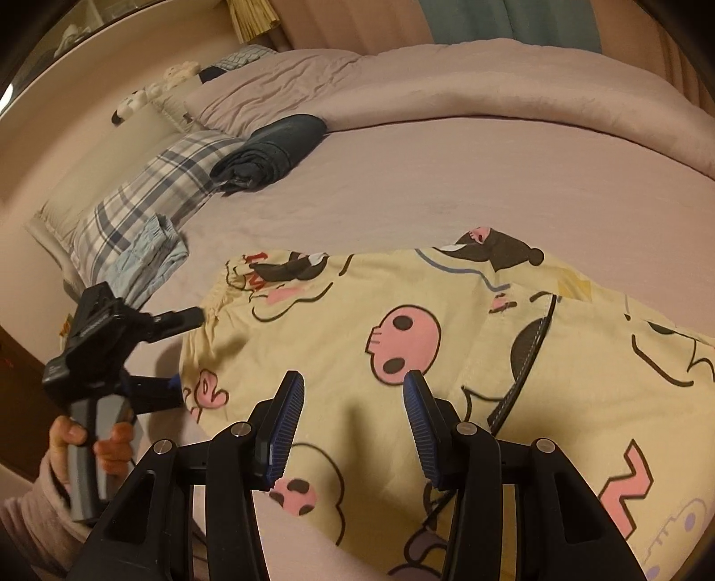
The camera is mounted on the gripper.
<question>Check if the plaid pillow at <148, 192> is closer to camera than the pink bed sheet at <402, 188>.
A: Yes B: No</question>
<answer>B</answer>
<question>am i right that the folded dark garment at <273, 152> is further from camera than the rumpled duvet at <492, 90>
A: No B: Yes</question>
<answer>B</answer>
<question>Find which of the surface at <519, 175> and the folded light blue garment at <148, 259> lies farther from the camera.
A: the folded light blue garment at <148, 259> B: the surface at <519, 175></question>
<answer>A</answer>
<question>What's the distance between the surface at <484, 88> and the plaid pillow at <148, 192>?
A: 235.8cm B: 399.8cm C: 82.0cm D: 139.0cm</question>
<answer>C</answer>
<question>Which of the two, the surface at <401, 503> or the surface at <235, 352>, is further from the camera?
A: the surface at <401, 503> B: the surface at <235, 352></question>
<answer>B</answer>
<question>Which is nearer to the camera, would you say: the surface at <458, 195> or the surface at <444, 119>?
A: the surface at <444, 119> B: the surface at <458, 195></question>
<answer>B</answer>
<question>what is distance of the surface at <484, 88> to the camera
A: 20.1cm B: 34.9cm</question>
<answer>B</answer>
